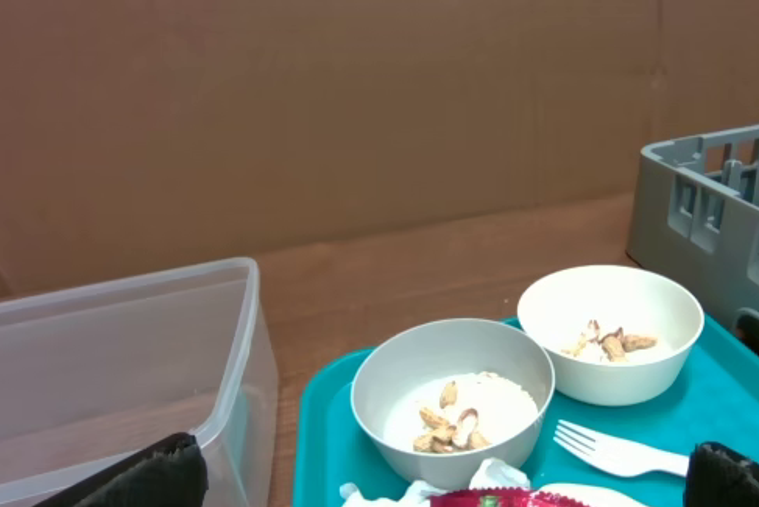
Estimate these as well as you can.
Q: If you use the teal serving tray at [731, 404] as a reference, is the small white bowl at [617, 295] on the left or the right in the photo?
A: Left.
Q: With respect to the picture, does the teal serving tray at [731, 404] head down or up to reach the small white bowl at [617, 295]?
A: Up.
